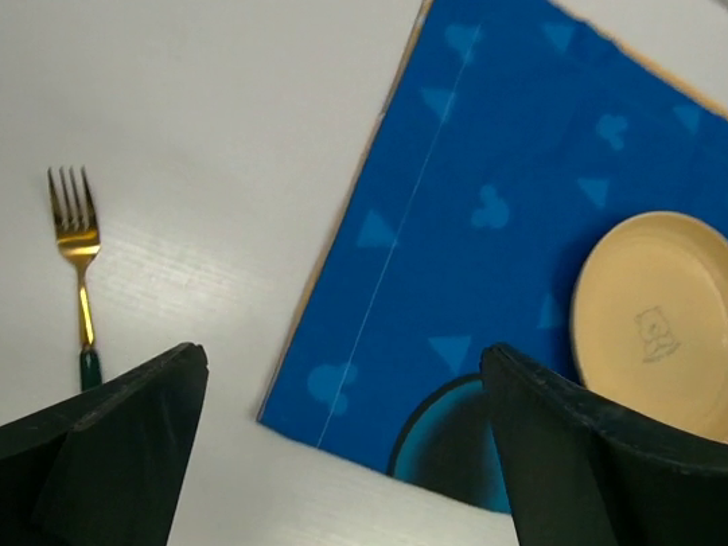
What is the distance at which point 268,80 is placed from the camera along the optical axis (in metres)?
0.367

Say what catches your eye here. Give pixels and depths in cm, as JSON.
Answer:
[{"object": "dark green handle", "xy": [90, 369], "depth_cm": 30.6}]

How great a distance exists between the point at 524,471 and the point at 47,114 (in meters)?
0.339

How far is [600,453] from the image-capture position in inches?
3.00

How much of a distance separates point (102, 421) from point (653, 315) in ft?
1.491

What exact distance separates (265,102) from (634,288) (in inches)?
12.94

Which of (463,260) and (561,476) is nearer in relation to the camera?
(561,476)

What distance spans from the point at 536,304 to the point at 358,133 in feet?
0.615

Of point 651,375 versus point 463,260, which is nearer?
point 463,260

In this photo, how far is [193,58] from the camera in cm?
35.3

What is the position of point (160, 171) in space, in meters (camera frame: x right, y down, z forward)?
(-0.130, -0.065, 0.337)

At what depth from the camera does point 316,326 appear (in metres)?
0.352

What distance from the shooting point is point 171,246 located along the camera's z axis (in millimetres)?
333

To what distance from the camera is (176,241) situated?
0.334 metres

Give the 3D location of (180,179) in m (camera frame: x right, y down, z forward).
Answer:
(-0.118, -0.060, 0.340)

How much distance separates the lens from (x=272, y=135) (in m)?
0.363

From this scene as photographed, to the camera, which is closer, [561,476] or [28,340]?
[561,476]

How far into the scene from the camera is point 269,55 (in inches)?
14.57
